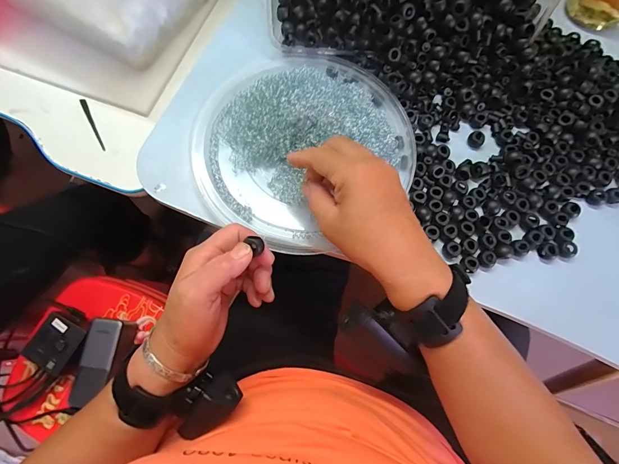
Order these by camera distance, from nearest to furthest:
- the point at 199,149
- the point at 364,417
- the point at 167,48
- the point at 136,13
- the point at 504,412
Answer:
1. the point at 504,412
2. the point at 364,417
3. the point at 199,149
4. the point at 136,13
5. the point at 167,48

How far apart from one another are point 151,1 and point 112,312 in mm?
491

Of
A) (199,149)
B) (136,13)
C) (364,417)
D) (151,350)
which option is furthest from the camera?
(136,13)

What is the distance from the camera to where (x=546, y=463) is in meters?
0.230

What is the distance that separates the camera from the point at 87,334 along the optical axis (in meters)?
0.546

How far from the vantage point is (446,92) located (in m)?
0.398

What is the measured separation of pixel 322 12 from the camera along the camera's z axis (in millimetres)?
385

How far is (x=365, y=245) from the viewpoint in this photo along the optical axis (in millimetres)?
258

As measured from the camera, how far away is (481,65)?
39.7 cm

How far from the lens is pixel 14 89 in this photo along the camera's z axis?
47.5 cm

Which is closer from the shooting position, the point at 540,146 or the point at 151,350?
the point at 151,350

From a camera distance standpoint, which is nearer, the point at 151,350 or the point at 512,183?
the point at 151,350

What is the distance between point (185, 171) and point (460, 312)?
297 mm

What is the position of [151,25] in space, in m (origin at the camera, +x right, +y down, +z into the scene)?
(-0.209, -0.273, 0.448)

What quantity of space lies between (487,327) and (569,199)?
0.685 ft

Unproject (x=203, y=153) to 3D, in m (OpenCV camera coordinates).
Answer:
(-0.115, -0.085, 0.365)

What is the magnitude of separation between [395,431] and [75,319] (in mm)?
551

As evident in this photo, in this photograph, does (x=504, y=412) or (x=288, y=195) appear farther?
(x=288, y=195)

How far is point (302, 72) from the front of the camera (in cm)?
39.0

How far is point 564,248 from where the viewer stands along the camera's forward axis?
352 millimetres

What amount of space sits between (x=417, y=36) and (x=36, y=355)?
71.9cm

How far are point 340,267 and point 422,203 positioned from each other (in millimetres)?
188

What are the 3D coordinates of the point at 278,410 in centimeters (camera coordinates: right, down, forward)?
(-2.8, 16.1, 30.6)
